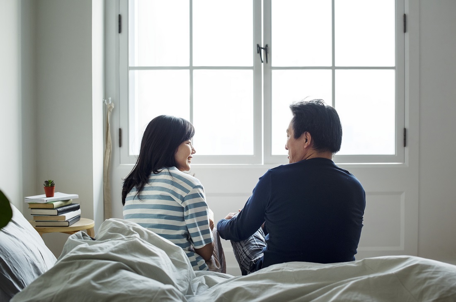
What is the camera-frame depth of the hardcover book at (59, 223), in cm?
202.3
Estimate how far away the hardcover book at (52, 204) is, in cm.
202.5
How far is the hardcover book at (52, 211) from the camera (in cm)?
202.3
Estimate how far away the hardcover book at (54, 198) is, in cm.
204.5
